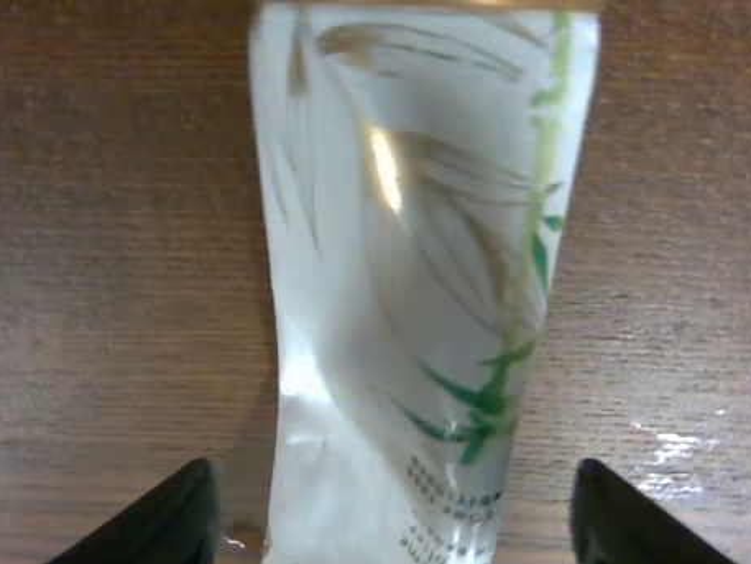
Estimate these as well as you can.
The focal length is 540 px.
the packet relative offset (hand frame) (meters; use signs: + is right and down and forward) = (0.006, -0.063, 0.030)
